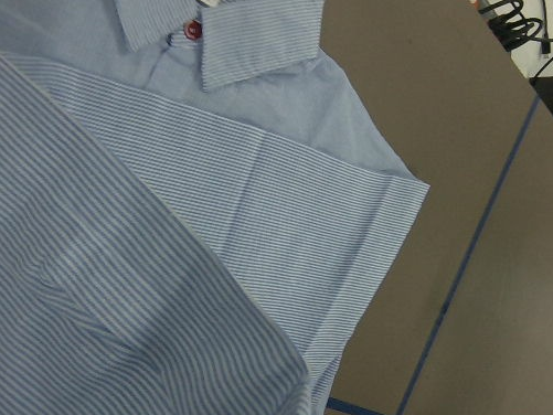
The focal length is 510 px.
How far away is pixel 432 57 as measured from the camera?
1.598 feet

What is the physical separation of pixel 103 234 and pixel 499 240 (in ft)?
1.677

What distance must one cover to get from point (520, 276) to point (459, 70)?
289mm

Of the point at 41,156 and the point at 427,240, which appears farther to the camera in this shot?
the point at 427,240

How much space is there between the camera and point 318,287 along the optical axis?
1.429 feet

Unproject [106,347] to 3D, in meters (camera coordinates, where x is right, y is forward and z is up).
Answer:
(-0.076, 0.228, -0.063)

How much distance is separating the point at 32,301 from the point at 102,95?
0.446ft

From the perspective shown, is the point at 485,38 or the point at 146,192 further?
the point at 485,38

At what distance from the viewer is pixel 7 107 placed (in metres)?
0.223

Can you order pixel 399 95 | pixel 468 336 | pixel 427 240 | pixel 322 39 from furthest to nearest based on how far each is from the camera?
pixel 468 336
pixel 427 240
pixel 399 95
pixel 322 39

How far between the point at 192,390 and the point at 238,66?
228mm

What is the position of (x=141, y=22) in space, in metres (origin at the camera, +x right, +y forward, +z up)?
(-0.082, 0.314, 0.113)

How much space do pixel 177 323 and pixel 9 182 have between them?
9.7cm

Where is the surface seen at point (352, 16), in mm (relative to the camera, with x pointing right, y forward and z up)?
(62, 423, 156)

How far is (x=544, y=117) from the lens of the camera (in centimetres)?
62.1

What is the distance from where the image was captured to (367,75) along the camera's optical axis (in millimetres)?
442

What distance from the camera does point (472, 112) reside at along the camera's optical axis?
53.7 centimetres

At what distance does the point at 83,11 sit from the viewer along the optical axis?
0.974ft

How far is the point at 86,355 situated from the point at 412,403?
1.395 feet

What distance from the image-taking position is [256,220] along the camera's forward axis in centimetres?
38.9

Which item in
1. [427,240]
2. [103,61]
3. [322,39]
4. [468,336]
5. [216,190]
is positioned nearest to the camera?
[103,61]

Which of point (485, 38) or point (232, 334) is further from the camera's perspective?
point (485, 38)

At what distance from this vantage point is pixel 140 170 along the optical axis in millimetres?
330
